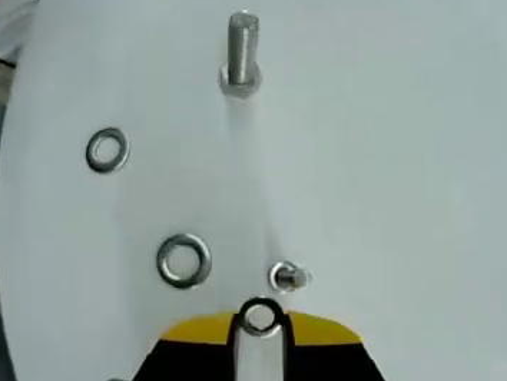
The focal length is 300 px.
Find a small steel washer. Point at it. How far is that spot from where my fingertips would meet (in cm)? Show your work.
Where the fingertips would meet: pixel (257, 321), depth ~ 12.5 cm
Small steel washer: pixel (191, 241), depth ~ 19.3 cm
Forward = object depth - fingertip depth = 19.3 - 12.5 = 6.8 cm
Right of the fingertips ~ -4.2 cm
Down from the fingertips ~ -2.3 cm
Straight-line distance = sqrt(forward**2 + right**2 + down**2) = sqrt(6.8**2 + (-4.2)**2 + (-2.3)**2) = 8.3 cm
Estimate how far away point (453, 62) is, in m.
0.261
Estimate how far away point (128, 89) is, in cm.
22.5
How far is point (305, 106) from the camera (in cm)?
22.8
